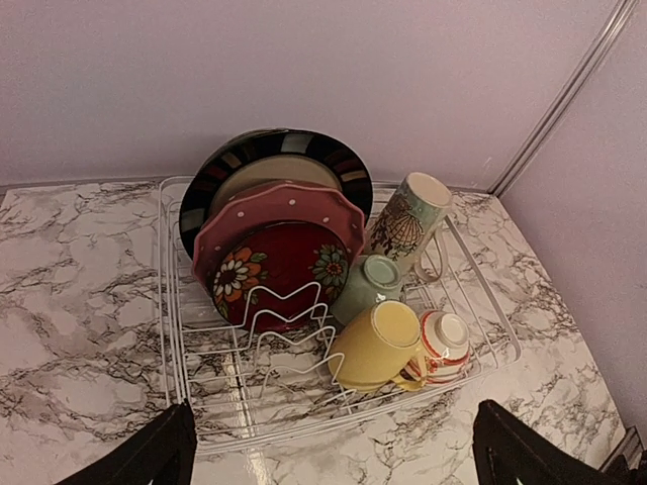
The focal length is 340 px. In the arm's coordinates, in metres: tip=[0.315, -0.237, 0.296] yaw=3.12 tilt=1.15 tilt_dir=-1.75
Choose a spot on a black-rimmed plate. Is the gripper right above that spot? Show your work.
Black-rimmed plate: pixel (255, 159)
Going straight down, the gripper lands at: (247, 466)
Gap right in the image ≈ -0.043 m (measured in the arm's xy plane; from this camera angle, the point appears right of the landing spot)
Gap up in the image ≈ 0.256 m
Image right, in the arm's axes = (cos(yaw), sin(yaw)) = (cos(3.12), sin(3.12)) = (-1.000, 0.022)
Image up, in the arm's axes = (-sin(yaw), cos(yaw)) = (-0.022, -1.000)
Move = gap right * image right + gap up * image up = -0.043 * (-1.000, 0.022) + 0.256 * (-0.022, -1.000) = (0.037, -0.257) m
New position = tip + move = (0.315, -0.237) + (0.037, -0.257) = (0.352, -0.494) m
Length of the move = sqrt(0.037^2 + (-0.257)^2) = 0.260 m
Lined up (within 0.02 m)? 0.260 >= 0.02, so no
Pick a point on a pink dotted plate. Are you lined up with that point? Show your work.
Pink dotted plate: pixel (277, 201)
Going straight down, the gripper lands at: (247, 466)
Gap right in the image ≈ -0.012 m (measured in the arm's xy plane; from this camera angle, the point appears right of the landing spot)
Gap up in the image ≈ 0.226 m
Image right, in the arm's axes = (cos(yaw), sin(yaw)) = (cos(3.12), sin(3.12)) = (-1.000, 0.022)
Image up, in the arm's axes = (-sin(yaw), cos(yaw)) = (-0.022, -1.000)
Move = gap right * image right + gap up * image up = -0.012 * (-1.000, 0.022) + 0.226 * (-0.022, -1.000) = (0.007, -0.226) m
New position = tip + move = (0.315, -0.237) + (0.007, -0.226) = (0.322, -0.463) m
Length of the move = sqrt(0.007^2 + (-0.226)^2) = 0.226 m
Lined up (within 0.02 m)? 0.226 >= 0.02, so no
